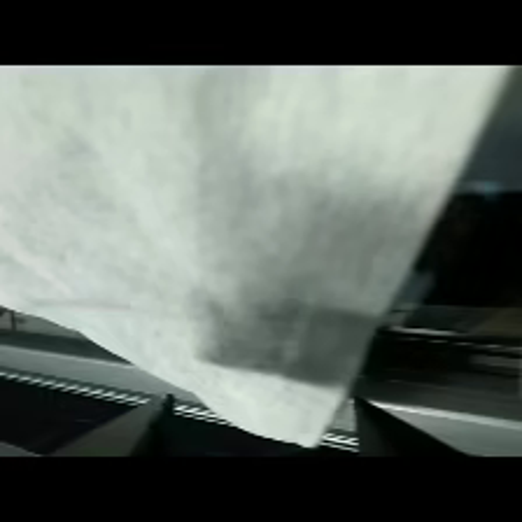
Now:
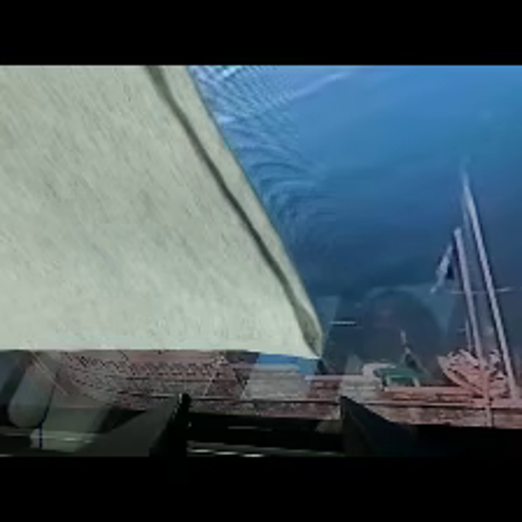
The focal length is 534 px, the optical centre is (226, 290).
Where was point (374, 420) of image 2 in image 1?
on the gripper
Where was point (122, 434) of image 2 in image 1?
on the gripper
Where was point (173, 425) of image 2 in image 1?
on the gripper
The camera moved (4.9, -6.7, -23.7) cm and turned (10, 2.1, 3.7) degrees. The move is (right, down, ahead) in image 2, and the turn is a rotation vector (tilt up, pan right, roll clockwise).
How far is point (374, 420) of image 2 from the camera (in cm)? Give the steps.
In image 1: it moves with the camera, so can't triangulate
Depth by eye ≈ 16.8 cm
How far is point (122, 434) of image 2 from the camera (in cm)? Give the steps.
In image 1: it moves with the camera, so can't triangulate
Depth by eye ≈ 15.2 cm
